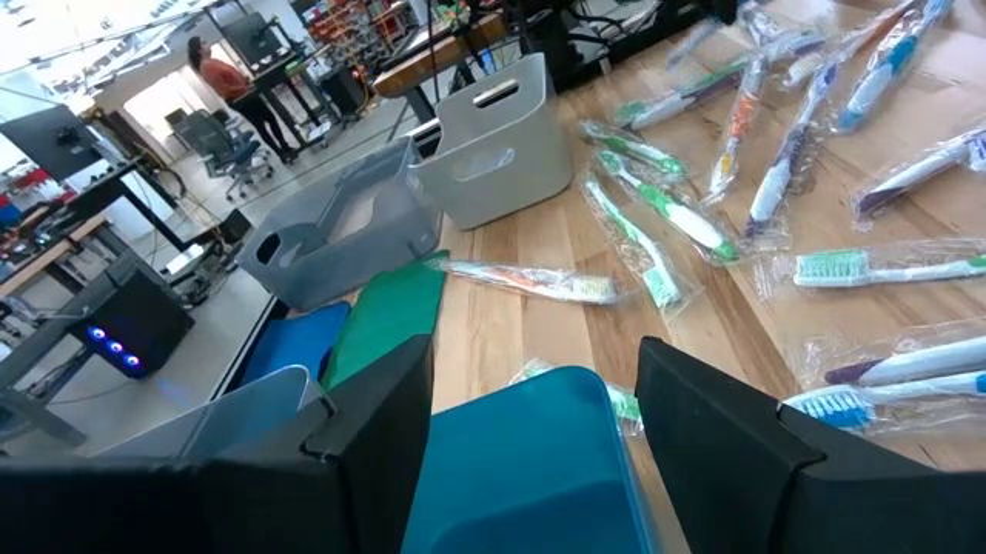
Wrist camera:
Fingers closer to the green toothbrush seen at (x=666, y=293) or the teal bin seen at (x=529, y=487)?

The teal bin

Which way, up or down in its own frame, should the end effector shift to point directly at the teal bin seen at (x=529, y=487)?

Down

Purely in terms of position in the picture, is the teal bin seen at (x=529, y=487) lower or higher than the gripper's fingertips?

Lower

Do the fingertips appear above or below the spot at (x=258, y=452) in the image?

Above

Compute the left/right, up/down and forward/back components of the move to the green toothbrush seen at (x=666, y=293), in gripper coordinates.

Right: 90 mm, then down: 53 mm, then forward: 181 mm

